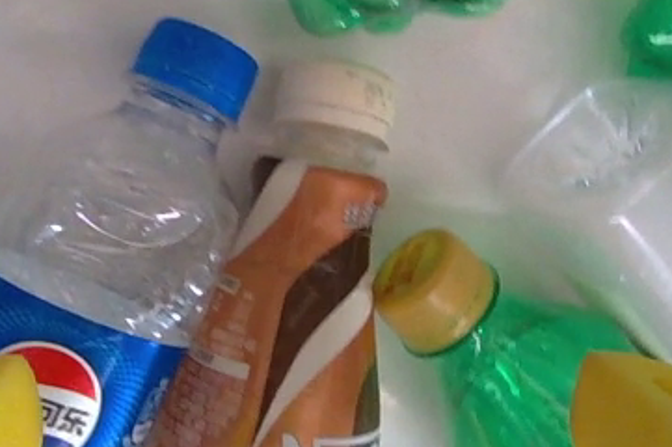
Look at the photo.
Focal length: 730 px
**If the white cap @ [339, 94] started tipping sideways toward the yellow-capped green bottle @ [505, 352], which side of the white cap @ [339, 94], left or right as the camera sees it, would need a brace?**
right

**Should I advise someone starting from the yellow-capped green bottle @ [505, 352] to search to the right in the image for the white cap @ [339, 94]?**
no

